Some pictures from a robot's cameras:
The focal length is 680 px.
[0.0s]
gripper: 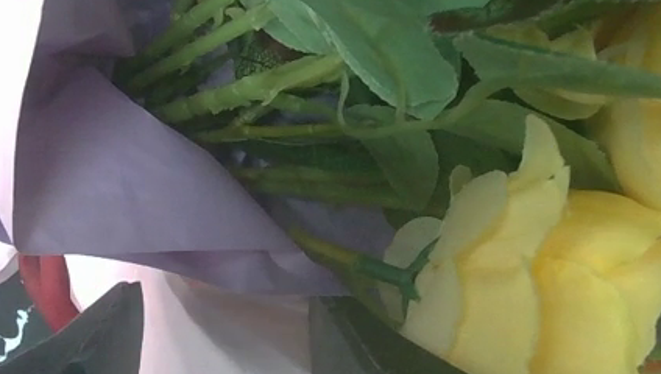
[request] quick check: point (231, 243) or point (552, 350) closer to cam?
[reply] point (552, 350)
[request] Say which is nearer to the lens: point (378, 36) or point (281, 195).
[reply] point (378, 36)
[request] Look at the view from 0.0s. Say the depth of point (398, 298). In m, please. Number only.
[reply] 0.124
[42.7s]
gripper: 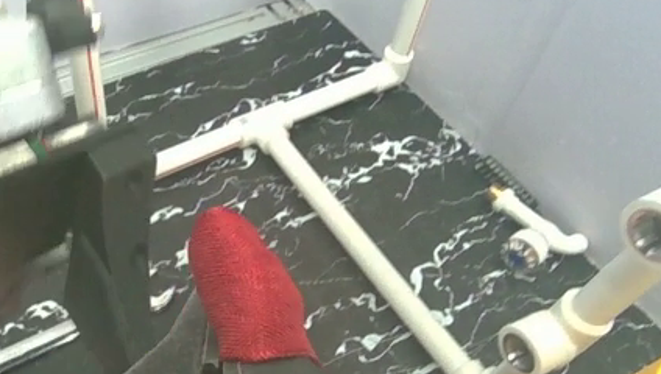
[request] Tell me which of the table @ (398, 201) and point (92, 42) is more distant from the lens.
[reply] table @ (398, 201)
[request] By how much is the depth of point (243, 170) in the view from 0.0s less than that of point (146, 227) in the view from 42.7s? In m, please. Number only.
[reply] 0.083
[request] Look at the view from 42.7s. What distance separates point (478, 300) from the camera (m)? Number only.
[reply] 0.669
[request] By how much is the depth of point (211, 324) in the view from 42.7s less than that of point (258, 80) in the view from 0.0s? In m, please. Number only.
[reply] 0.021
